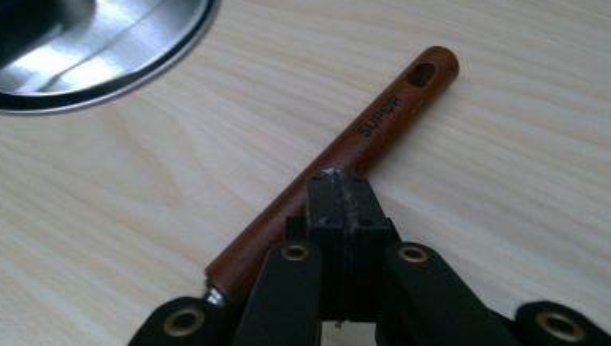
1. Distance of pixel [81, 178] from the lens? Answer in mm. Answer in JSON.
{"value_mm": 131}
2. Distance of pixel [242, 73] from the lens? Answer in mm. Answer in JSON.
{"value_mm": 154}
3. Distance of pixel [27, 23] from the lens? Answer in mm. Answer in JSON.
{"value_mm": 169}
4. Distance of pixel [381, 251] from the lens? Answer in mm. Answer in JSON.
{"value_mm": 76}
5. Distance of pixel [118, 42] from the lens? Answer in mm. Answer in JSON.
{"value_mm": 163}
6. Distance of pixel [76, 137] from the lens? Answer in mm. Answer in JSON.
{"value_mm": 140}
